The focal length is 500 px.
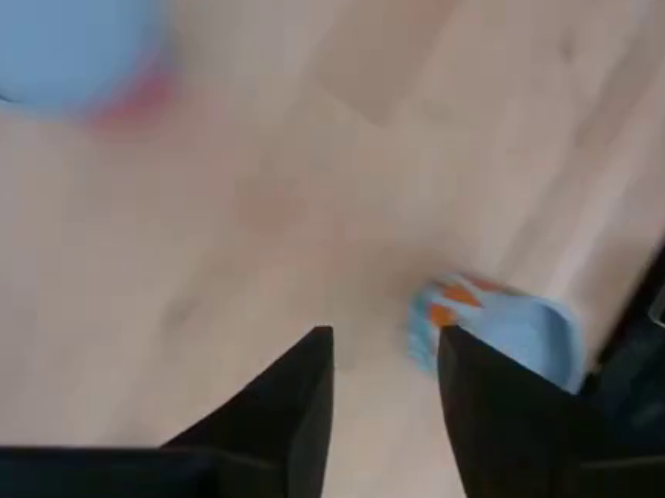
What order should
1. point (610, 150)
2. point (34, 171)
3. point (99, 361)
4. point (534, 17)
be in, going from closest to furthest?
point (34, 171), point (99, 361), point (534, 17), point (610, 150)

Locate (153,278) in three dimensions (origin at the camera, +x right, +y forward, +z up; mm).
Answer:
(-81, 226, -13)

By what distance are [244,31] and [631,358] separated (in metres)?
0.285

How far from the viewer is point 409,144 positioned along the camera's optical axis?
0.814ft

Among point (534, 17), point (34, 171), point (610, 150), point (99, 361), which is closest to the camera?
point (34, 171)

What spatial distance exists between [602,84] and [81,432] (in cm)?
32.1

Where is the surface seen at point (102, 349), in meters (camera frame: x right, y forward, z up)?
(-0.104, 0.226, -0.046)

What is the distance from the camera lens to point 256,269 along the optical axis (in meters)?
0.238

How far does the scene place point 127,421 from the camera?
0.770 ft

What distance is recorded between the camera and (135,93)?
21.0 cm

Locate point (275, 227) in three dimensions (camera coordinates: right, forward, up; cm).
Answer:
(-2.7, 23.7, 1.0)

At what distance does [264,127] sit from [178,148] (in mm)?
39

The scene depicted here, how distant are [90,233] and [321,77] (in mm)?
124

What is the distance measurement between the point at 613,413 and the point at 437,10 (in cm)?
25.8

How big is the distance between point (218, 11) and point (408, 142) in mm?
104

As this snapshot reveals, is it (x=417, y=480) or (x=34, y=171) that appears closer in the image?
(x=34, y=171)

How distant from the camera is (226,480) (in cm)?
3.8

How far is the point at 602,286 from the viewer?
11.77 inches

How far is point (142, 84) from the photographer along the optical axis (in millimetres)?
211

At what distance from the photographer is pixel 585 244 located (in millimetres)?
290

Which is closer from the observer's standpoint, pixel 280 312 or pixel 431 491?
pixel 280 312

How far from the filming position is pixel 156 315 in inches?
9.03
